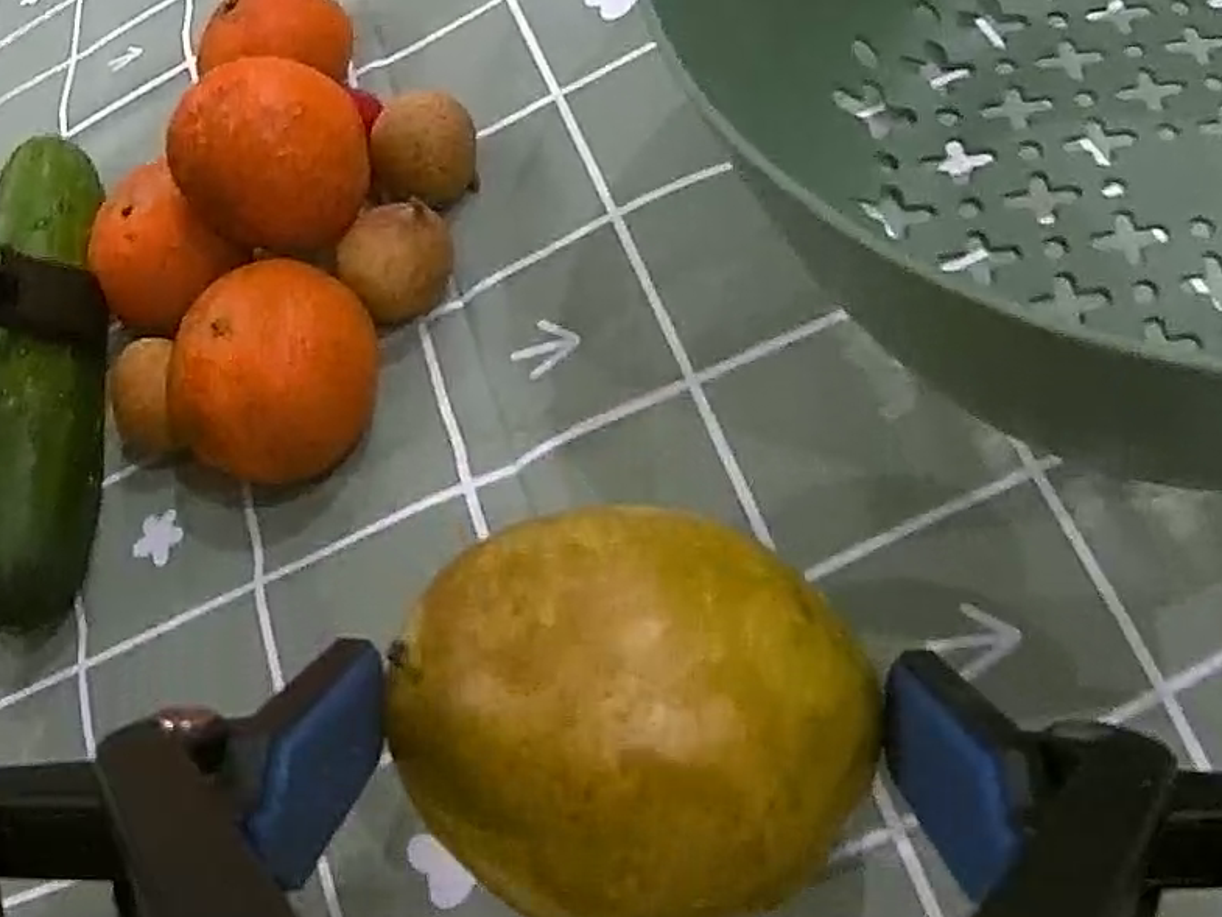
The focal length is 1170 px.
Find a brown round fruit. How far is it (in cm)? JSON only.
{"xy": [400, 252], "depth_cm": 24.0}
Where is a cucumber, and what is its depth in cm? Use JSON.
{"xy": [28, 435], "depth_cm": 23.3}
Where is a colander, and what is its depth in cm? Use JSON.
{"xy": [1196, 35], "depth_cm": 23.8}
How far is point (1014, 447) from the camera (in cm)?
20.1
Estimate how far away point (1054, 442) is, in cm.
16.0
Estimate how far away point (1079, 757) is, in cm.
9.1
